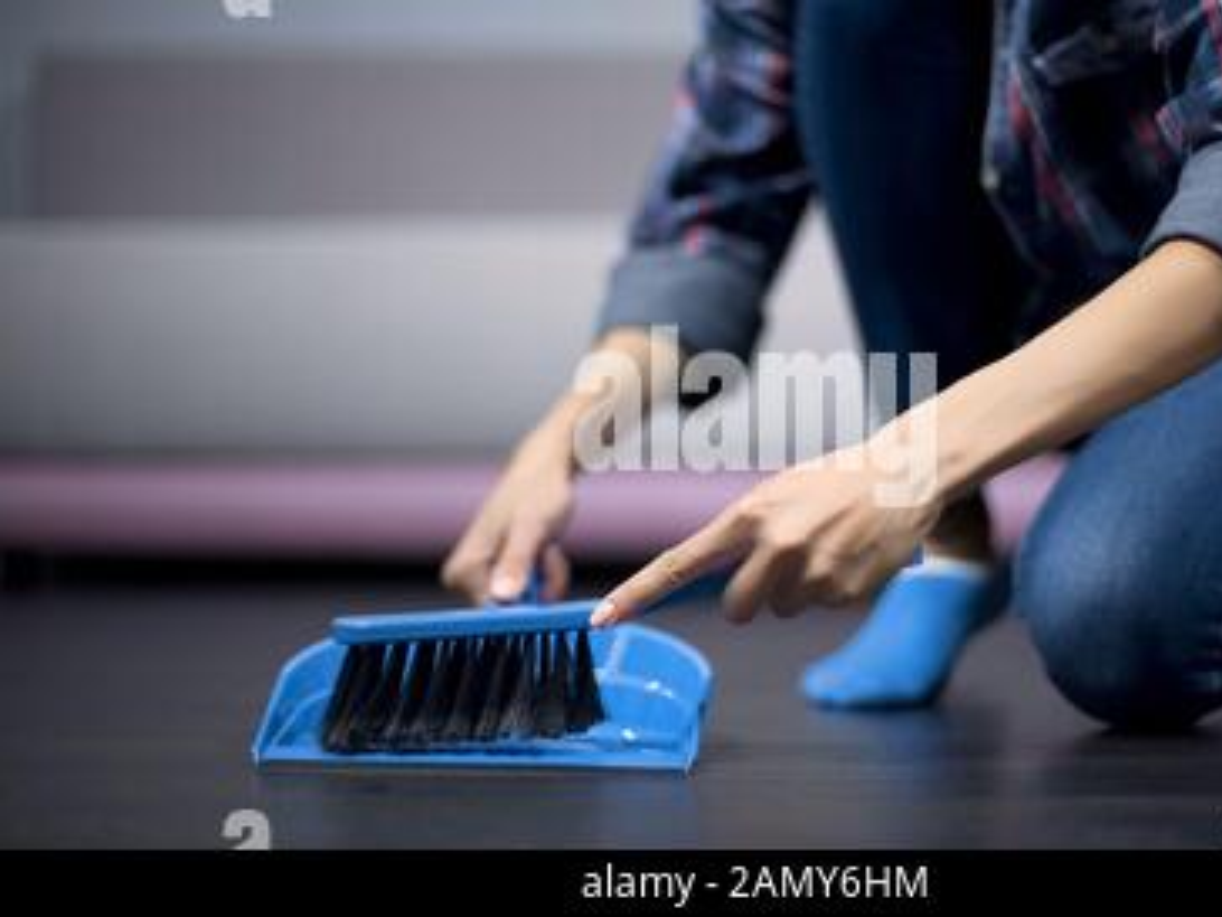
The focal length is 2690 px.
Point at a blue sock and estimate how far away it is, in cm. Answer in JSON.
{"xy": [908, 639], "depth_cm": 154.8}
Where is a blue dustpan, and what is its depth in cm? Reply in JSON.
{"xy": [622, 740], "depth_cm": 131.8}
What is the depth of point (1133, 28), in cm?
132.1
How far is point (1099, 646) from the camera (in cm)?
138.1
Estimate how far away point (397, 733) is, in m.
1.288
